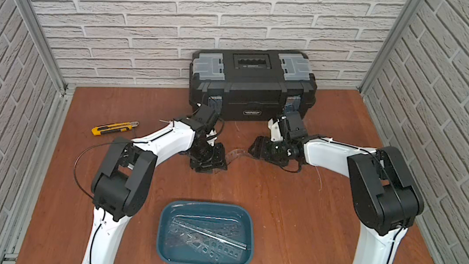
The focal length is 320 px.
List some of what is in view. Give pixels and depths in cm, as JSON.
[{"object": "clear triangular scale ruler", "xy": [212, 245], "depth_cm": 85.4}, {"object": "yellow utility knife", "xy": [108, 127], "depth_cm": 109.8}, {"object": "black plastic toolbox", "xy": [273, 85], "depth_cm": 100.7}, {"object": "teal plastic tray", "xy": [191, 233], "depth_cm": 87.3}]
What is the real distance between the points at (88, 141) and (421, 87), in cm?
106.5
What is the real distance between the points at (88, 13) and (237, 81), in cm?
52.8
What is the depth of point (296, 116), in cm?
83.1
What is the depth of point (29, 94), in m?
1.044
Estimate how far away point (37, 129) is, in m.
1.100
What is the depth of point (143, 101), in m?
1.186
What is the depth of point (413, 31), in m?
0.999
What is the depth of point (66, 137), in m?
1.092
